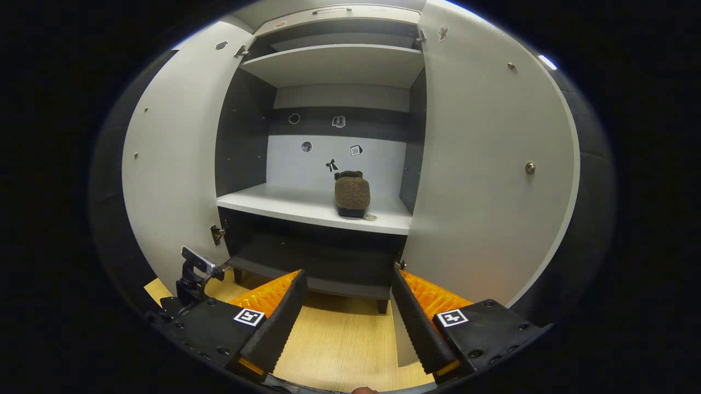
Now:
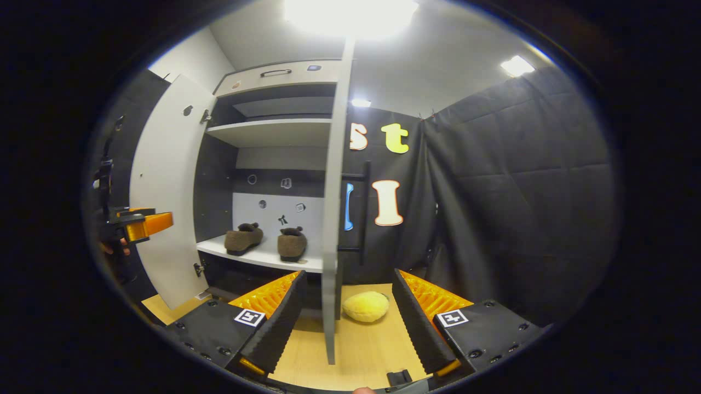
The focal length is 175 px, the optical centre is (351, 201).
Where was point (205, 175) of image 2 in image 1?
[234, 112]
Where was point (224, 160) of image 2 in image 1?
[260, 99]
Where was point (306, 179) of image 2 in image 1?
[363, 118]
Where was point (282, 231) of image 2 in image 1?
[338, 175]
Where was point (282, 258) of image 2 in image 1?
[341, 212]
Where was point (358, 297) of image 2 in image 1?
hidden
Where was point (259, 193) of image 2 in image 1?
[303, 135]
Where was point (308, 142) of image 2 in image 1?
[368, 78]
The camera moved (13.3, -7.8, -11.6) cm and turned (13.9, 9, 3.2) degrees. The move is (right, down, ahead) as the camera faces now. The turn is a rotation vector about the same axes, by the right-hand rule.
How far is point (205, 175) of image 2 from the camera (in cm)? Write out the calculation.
Same point in image 1: (234, 112)
Lens distortion: too large to triangulate
Depth: about 47.1 cm
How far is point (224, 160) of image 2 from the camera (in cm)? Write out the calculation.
Same point in image 1: (260, 99)
Lens distortion: too large to triangulate
Depth: about 59.0 cm
